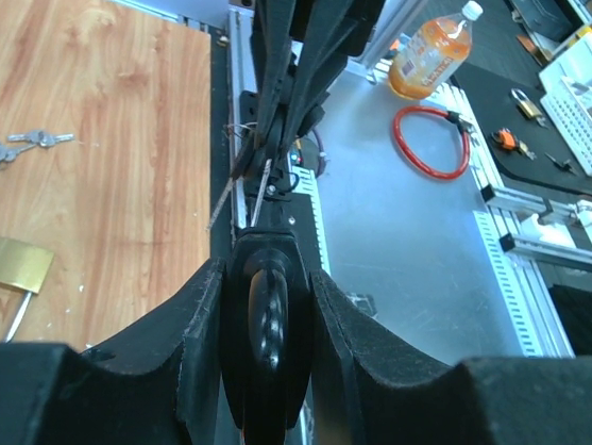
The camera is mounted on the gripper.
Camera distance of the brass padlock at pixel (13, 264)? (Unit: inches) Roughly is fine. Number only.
16
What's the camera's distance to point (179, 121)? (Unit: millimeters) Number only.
630
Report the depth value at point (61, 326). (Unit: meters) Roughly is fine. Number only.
0.43
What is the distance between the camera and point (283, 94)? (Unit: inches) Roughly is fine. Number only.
8
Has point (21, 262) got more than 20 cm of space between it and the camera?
Yes.
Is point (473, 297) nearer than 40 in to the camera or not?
Yes.
